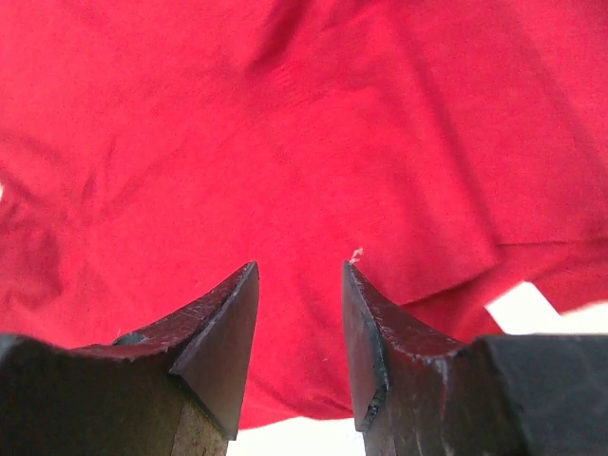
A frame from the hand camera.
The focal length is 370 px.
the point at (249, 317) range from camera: 13 centimeters
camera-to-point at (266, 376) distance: 24 centimeters
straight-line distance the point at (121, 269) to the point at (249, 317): 16 centimeters
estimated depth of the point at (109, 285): 25 centimeters
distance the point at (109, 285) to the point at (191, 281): 6 centimeters
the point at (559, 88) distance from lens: 17 centimeters
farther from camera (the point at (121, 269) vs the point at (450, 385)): the point at (121, 269)
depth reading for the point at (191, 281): 24 centimeters
